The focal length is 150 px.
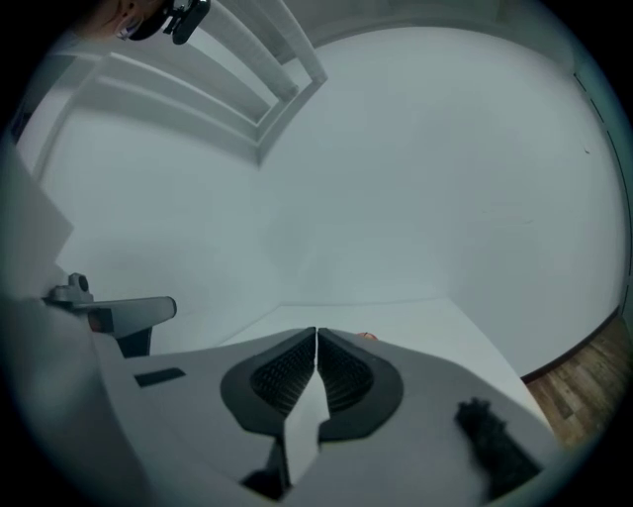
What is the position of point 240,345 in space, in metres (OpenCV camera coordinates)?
(-0.049, 0.059, 0.080)

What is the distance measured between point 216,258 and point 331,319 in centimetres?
50.8

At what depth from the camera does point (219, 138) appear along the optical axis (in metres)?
0.549

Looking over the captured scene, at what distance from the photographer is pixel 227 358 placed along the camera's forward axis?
0.203 ft

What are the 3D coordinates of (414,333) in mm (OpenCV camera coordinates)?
(272, 226, 347)

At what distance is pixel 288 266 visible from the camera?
2.485 feet

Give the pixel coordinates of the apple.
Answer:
(367, 336)

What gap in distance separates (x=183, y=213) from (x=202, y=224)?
0.268 ft

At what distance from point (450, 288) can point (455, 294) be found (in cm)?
3.6

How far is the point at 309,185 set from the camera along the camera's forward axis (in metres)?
0.675

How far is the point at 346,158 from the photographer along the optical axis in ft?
1.945

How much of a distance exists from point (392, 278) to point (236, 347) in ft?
1.982

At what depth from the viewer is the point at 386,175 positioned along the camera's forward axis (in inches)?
21.14

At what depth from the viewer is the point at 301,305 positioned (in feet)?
2.430

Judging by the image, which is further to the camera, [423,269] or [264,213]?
[264,213]

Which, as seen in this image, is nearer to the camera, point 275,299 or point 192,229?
point 192,229

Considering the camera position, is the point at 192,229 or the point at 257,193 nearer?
the point at 192,229

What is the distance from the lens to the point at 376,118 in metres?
0.516
